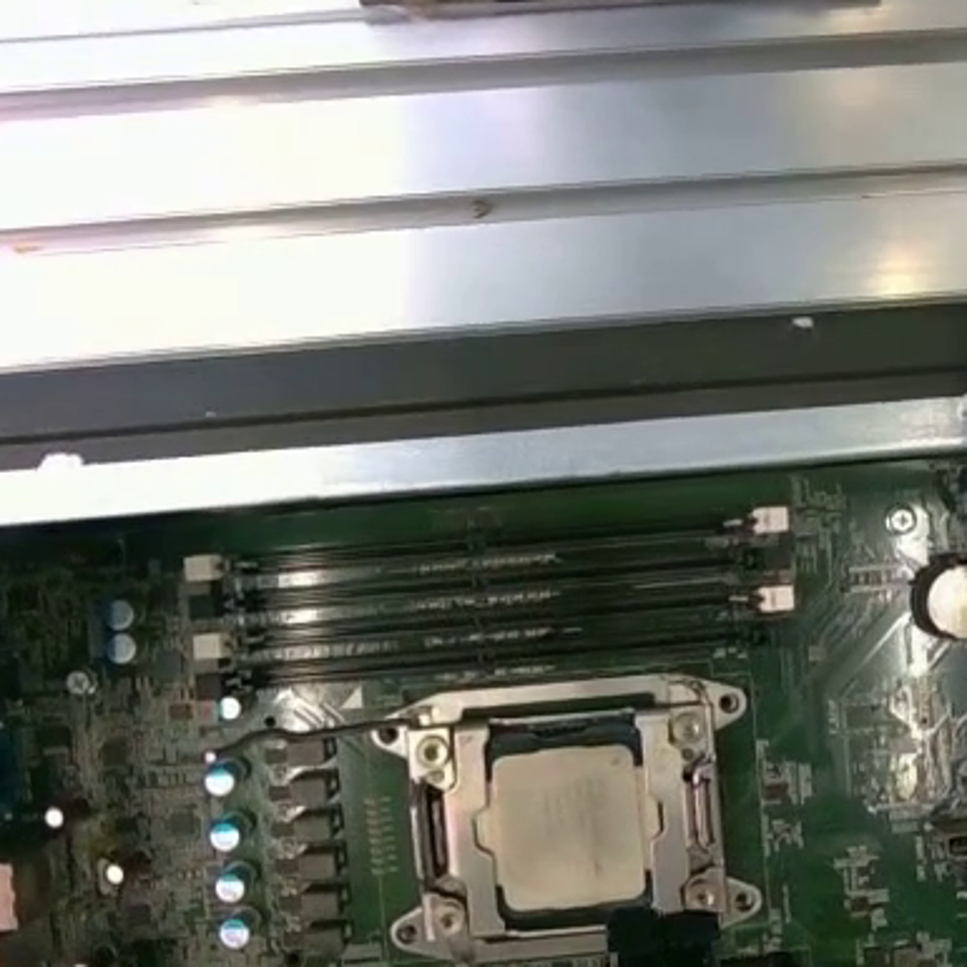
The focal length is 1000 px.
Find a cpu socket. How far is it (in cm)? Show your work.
Pixel: (563, 797)
Endpoints: (412, 831), (720, 807)
Span in pixels = sqrt((720 - 412)^2 + (831 - 807)^2) = 309 px
Real span ≈ 8.4 cm
Distance = focal length * real span / span in pixels = 1000 * 8.4 / 309 = 27.2 cm
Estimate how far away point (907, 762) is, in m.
0.28
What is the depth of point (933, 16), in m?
0.30
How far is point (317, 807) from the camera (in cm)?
27.1
